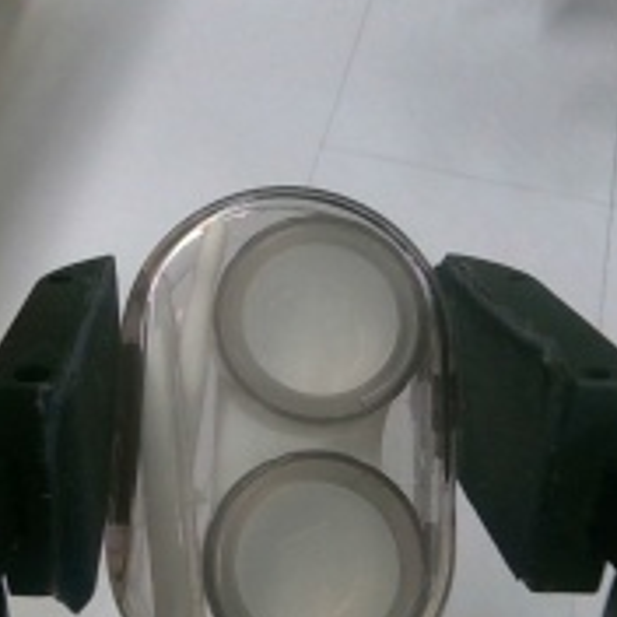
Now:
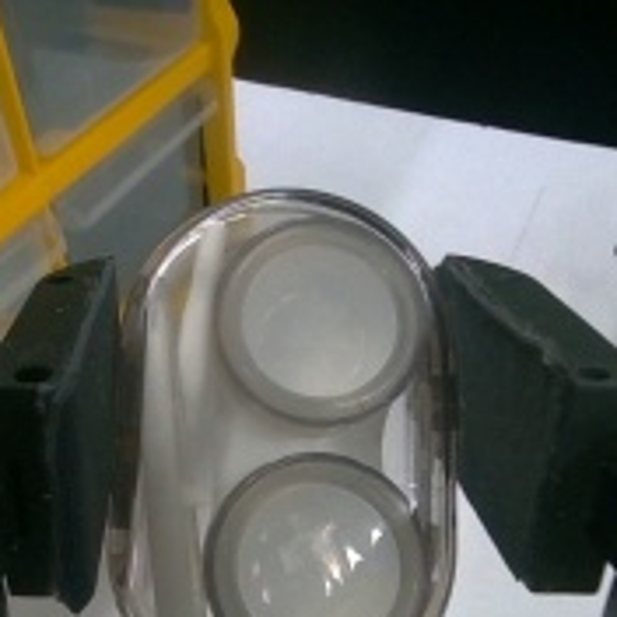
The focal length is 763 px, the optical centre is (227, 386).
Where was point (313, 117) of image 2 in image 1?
out of view
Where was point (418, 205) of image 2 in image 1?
out of view
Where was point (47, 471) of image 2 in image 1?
on the gripper
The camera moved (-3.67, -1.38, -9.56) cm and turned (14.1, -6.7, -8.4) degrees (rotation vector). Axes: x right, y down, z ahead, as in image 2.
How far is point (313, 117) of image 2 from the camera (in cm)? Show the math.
In image 1: out of view, so can't triangulate
Depth ≈ 53.6 cm
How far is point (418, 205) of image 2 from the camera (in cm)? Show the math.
In image 1: out of view, so can't triangulate
Depth ≈ 45.6 cm
